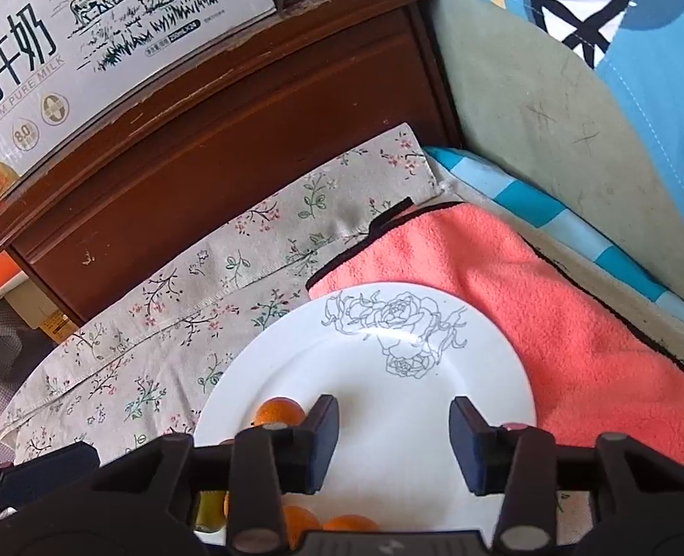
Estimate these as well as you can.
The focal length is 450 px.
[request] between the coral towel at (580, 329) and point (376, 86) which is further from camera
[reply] Point (376, 86).
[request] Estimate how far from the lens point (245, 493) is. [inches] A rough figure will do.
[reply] 3 in.
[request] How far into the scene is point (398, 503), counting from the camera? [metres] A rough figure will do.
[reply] 0.20 m.
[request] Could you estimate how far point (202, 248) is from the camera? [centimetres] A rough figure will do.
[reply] 40 cm.
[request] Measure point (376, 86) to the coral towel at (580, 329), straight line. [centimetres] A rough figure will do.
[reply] 29 cm.
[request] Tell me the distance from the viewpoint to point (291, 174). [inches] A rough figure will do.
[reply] 16 in.
